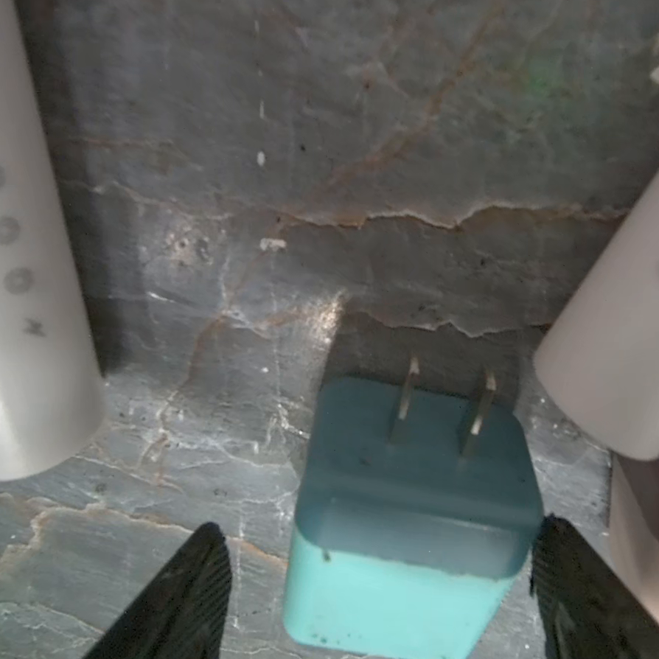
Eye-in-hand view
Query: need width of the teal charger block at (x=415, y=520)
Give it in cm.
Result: Just about 3.9 centimetres.
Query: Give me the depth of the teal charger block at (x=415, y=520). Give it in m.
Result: About 0.080 metres.
